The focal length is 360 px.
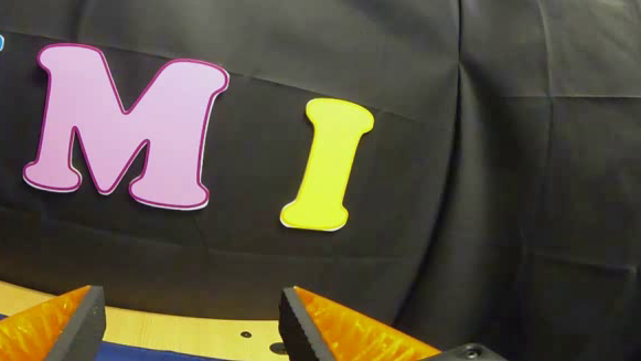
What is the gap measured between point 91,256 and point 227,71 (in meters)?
0.490

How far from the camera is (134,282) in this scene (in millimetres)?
613

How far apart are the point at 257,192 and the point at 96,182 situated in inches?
11.86

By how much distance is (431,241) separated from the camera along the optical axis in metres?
0.920

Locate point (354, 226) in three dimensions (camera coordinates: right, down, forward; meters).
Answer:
(0.081, 0.116, 0.788)

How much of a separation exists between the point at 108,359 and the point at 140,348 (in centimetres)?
7.7

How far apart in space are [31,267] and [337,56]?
821 millimetres

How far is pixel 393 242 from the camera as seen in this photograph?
85.1 centimetres

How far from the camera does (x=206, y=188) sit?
0.620m

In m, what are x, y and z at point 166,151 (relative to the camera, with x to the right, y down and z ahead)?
(-0.268, -0.055, 0.572)

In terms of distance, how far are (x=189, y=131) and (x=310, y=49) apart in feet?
1.039

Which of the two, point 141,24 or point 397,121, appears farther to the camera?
point 397,121

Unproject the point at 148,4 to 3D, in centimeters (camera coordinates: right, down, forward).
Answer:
(-30.2, -38.0, 53.2)

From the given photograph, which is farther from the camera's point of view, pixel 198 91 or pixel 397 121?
pixel 397 121

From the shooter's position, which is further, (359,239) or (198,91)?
(359,239)

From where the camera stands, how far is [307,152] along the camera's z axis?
70.1 centimetres

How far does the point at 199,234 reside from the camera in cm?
63.2

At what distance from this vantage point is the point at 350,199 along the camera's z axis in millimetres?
770

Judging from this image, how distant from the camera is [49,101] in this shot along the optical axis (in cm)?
46.8

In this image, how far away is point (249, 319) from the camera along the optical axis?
0.745 m

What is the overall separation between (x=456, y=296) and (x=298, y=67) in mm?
757
